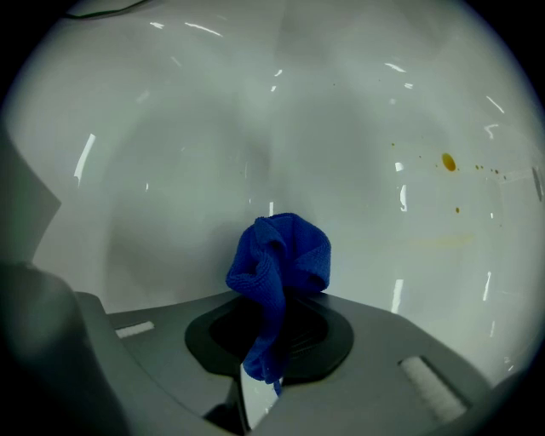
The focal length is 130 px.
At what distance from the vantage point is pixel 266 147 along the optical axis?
0.104 meters

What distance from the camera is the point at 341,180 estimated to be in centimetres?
9.7

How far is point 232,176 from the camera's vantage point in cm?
10.8

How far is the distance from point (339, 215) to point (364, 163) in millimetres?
55

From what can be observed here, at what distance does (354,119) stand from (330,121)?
2.5cm

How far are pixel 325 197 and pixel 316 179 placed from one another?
0.056ft

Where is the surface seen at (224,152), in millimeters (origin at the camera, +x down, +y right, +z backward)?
(-64, -45, -108)

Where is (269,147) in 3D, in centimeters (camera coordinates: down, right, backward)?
(-6.3, -0.3, -10.3)

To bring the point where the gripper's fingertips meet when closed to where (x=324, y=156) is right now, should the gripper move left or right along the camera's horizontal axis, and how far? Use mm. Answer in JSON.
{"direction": "right", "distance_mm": 50}

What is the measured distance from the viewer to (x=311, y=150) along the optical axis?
0.098 meters

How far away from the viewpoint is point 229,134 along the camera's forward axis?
10.7 cm

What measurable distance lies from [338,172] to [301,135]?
4.5cm

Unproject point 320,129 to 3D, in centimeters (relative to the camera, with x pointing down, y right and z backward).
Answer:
(-8.0, 4.3, -9.6)

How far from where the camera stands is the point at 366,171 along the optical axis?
95mm

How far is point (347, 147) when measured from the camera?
9.4 cm

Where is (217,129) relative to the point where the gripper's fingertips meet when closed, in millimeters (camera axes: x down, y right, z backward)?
(-144, -48, -1)

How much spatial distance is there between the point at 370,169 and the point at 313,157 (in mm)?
55

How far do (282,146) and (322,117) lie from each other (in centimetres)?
4.9

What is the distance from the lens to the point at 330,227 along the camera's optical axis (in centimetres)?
10.1

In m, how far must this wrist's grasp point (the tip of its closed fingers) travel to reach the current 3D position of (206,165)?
0.118

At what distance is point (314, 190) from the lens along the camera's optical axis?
0.327 feet
